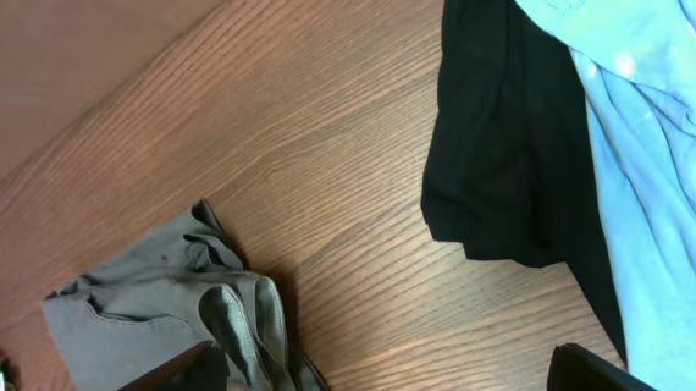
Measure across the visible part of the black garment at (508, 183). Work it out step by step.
Physical size ≈ 13.2 cm
Opposite edges: (422, 198), (592, 170)
Size in the image = √((592 - 422)² + (198 - 170)²) = 172 px
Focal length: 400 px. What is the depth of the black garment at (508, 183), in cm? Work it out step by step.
Depth = focal length · physical size / size in the image = 400 · 13.2 / 172 = 30.7 cm
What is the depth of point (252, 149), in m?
0.393
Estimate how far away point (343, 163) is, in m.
0.368
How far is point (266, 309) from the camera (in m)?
0.371
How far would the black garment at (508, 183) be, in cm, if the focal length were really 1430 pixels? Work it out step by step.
Depth = focal length · physical size / size in the image = 1430 · 13.2 / 172 = 109.7 cm
